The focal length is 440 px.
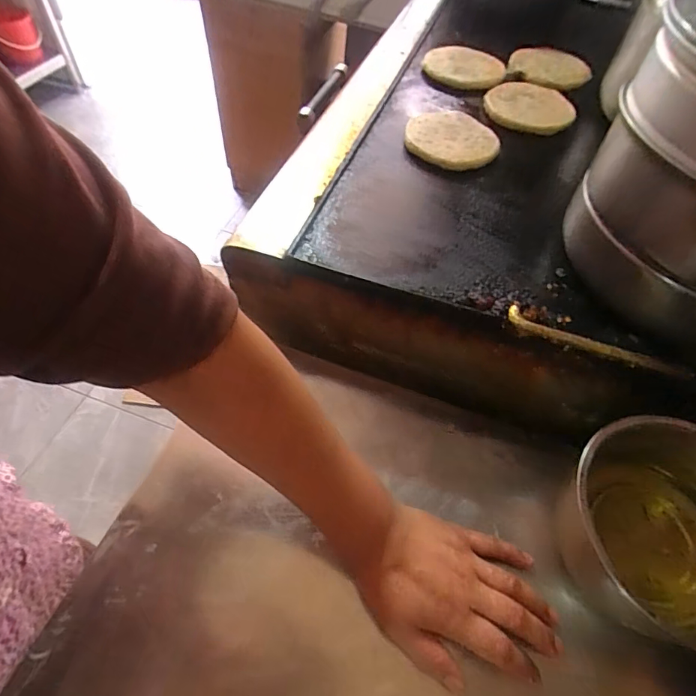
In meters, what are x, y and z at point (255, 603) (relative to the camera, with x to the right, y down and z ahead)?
(-0.073, 0.202, 0.351)

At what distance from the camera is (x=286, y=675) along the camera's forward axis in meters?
0.326

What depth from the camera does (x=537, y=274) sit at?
43.8cm

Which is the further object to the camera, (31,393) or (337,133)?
(31,393)

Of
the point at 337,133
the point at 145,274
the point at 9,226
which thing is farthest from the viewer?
the point at 337,133

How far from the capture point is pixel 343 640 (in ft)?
1.107

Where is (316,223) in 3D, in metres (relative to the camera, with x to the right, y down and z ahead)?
(-0.033, -0.128, 0.458)

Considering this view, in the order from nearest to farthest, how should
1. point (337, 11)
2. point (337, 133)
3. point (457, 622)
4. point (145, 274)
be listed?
point (145, 274) → point (457, 622) → point (337, 133) → point (337, 11)

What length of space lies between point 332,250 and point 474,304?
148 mm

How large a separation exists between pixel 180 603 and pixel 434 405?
30.3cm

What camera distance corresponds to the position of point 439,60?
0.669m

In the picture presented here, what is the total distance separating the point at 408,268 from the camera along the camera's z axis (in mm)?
429

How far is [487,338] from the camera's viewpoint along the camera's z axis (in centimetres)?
41.7

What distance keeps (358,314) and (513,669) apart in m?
0.317

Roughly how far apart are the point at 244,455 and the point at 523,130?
1.844ft

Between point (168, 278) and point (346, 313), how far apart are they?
250 mm

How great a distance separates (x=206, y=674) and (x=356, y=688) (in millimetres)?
110

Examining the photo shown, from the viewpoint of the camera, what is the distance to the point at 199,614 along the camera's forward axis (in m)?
0.344

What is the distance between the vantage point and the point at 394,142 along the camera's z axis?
1.825 ft

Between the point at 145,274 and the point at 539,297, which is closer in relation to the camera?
the point at 145,274

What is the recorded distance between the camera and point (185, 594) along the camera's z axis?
0.351 meters

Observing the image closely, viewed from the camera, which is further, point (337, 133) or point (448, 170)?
point (337, 133)

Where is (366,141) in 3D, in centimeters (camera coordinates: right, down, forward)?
(2.3, -25.7, 55.3)
